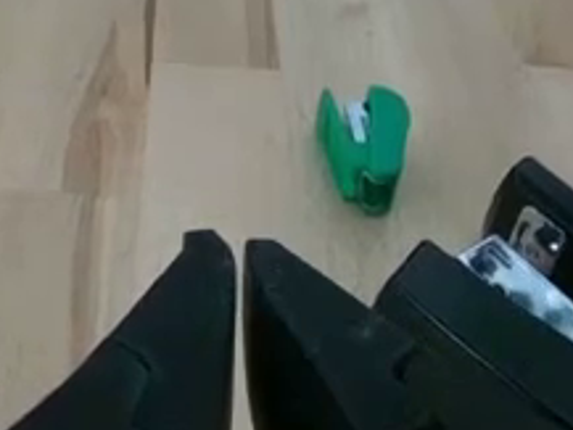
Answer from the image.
estimated depth of the surface at 157,185 (centimetres):
21.2
the surface at 434,48/the surface at 175,130 closer to camera:
surface at 175,130
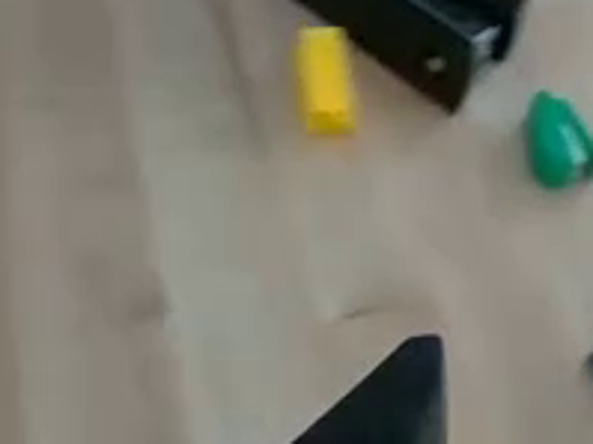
estimated depth of the surface at 28,344 (centimetres):
32.5
the surface at 254,370/the surface at 224,168 closer to camera:
surface at 254,370
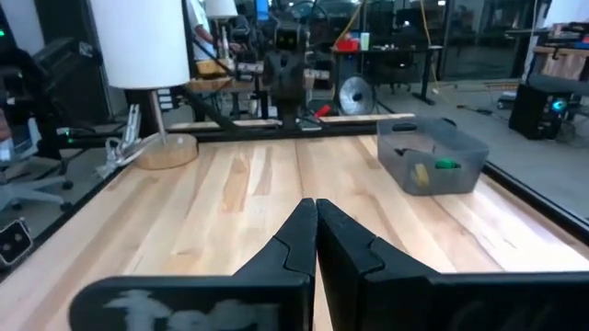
estimated depth of the surface at 240,173 (centimetres):
60.2
the surface at 227,87/the surface at 507,159 closer to camera:
surface at 227,87
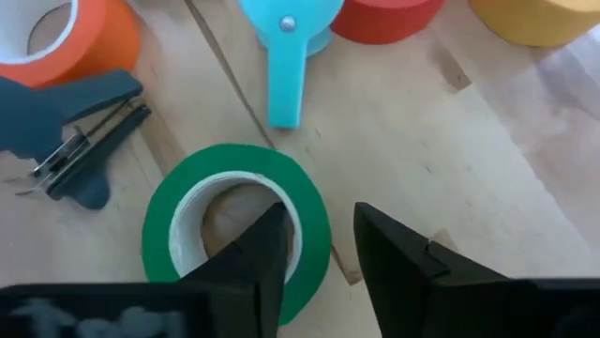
estimated depth of the surface at 479,131 (centimetres):
12.6
